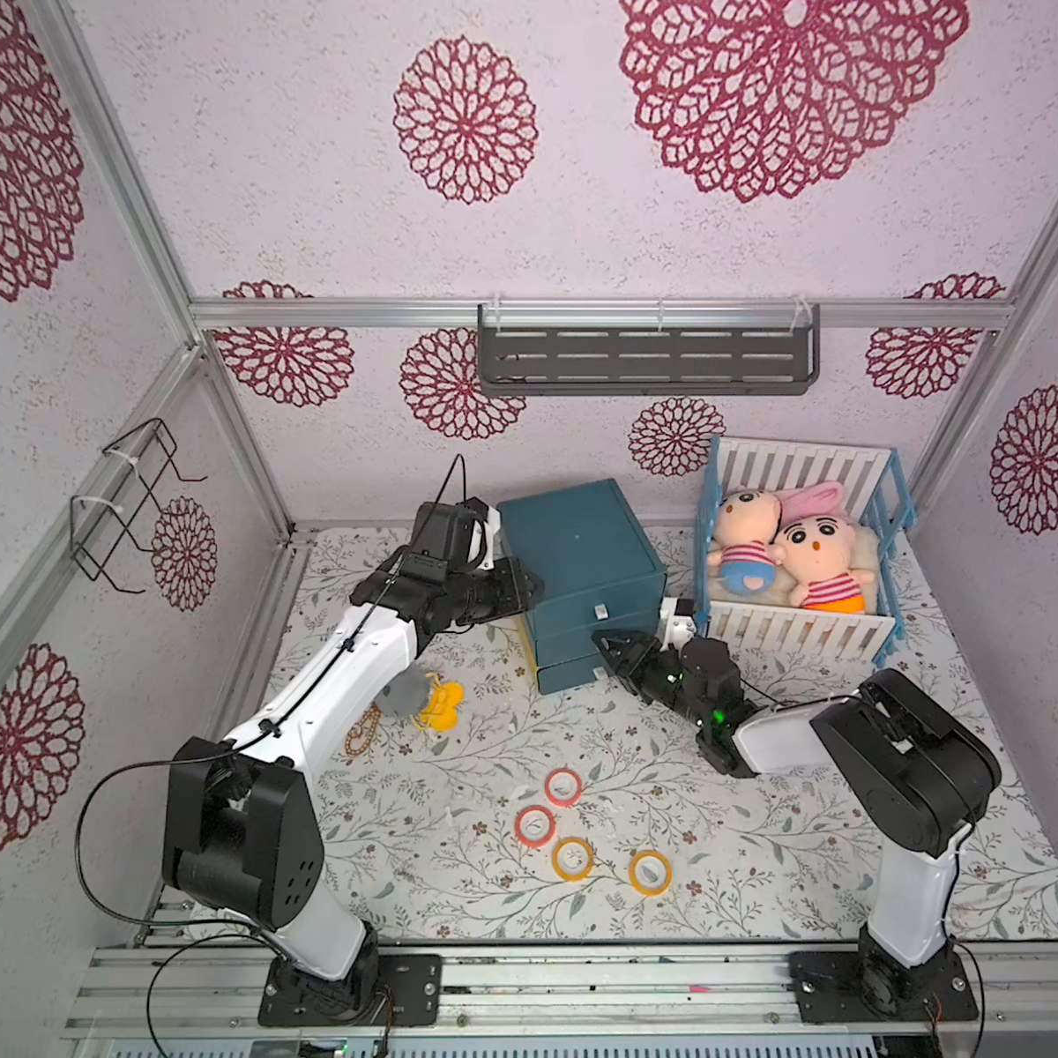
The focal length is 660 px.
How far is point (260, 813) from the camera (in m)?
0.43
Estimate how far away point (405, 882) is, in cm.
83.4
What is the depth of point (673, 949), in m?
0.79
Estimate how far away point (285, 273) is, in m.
0.92
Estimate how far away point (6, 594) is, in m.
0.66
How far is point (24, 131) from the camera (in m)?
0.68
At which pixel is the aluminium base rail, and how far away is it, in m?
(148, 990), 0.707 m
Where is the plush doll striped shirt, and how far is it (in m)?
(814, 554), 1.001 m
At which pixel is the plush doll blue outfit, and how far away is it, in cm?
(748, 523), 105.1 cm
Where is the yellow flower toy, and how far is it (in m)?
(442, 713), 0.989 m
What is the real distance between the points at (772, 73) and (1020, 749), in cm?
96.2
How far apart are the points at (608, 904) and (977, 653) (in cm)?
74.2
